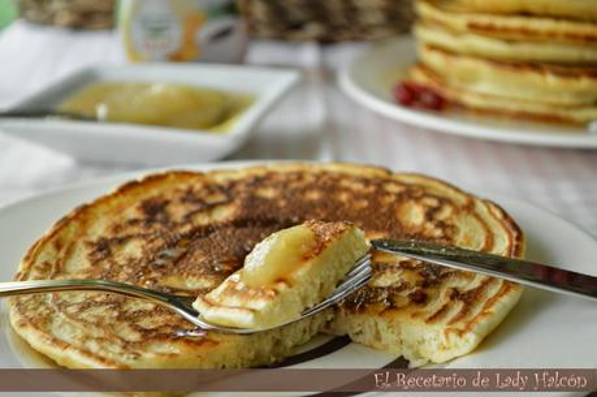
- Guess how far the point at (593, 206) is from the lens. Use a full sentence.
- The point at (593, 206) appears at a camera distance of 49.9 cm.
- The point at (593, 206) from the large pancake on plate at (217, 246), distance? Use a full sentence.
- The vector from the point at (593, 206) to the large pancake on plate at (217, 246) has a length of 15.3 cm.
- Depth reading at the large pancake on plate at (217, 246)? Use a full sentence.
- The large pancake on plate at (217, 246) appears at a camera distance of 41.2 cm.
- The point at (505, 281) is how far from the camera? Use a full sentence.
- In camera coordinates, the point at (505, 281) has a depth of 38.2 cm.
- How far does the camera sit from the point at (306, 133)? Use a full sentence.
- The camera sees the point at (306, 133) at a depth of 58.3 cm.
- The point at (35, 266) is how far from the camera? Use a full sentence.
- The z-distance from the camera to the point at (35, 266) is 40.1 cm.
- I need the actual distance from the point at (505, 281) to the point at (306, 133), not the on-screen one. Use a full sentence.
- distance from the point at (505, 281) to the point at (306, 133) is roughly 21.3 cm
